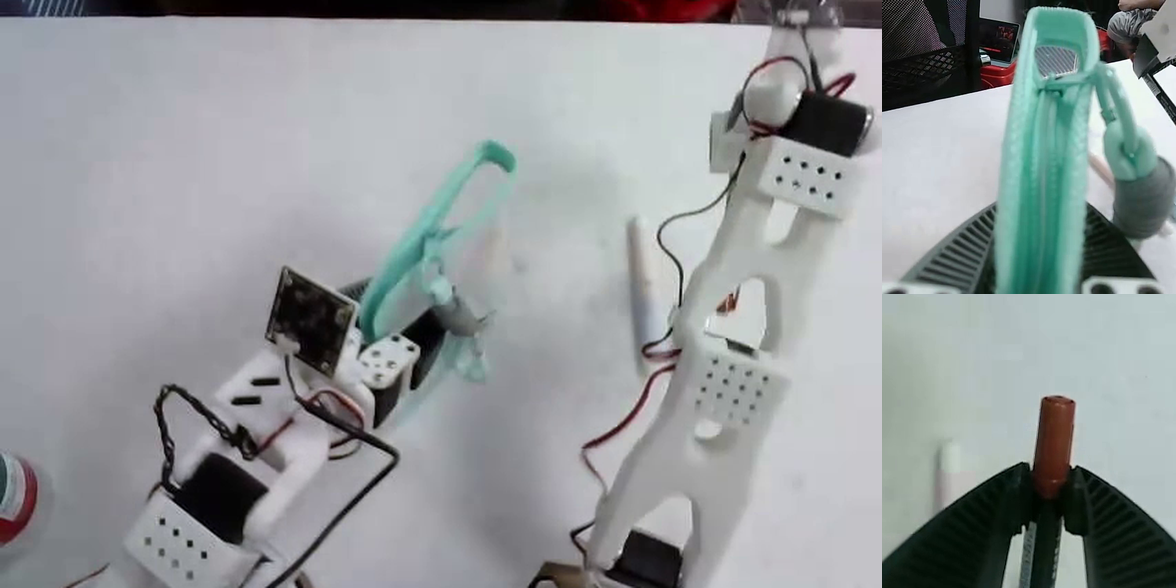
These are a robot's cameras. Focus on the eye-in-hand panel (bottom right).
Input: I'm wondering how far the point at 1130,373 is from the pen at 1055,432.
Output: Approximately 5.4 in
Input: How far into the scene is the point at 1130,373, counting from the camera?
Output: Approximately 9.9 in
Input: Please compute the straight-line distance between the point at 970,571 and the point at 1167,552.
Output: Approximately 1.6 in
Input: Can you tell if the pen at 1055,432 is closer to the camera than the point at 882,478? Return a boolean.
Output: True
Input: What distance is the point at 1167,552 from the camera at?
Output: Approximately 3.8 in
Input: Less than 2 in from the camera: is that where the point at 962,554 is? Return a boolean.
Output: False
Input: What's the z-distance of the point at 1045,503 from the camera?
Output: Approximately 5.2 in
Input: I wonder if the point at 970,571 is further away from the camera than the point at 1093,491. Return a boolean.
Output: False
